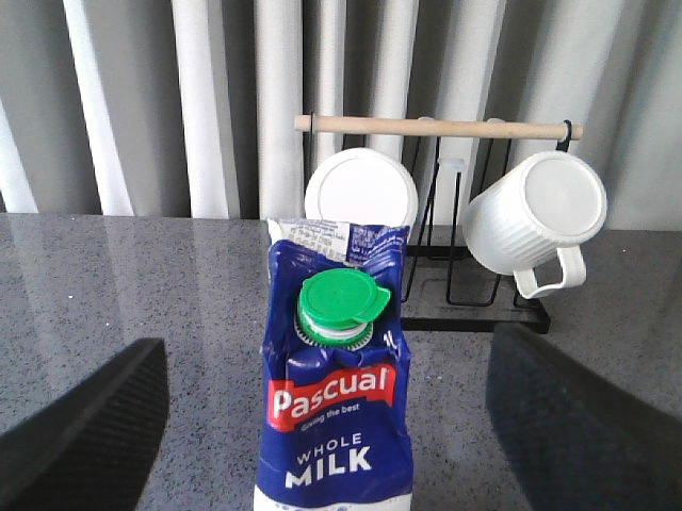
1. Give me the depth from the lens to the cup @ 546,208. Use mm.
It's 390 millimeters away.
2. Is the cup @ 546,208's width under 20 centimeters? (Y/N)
Y.
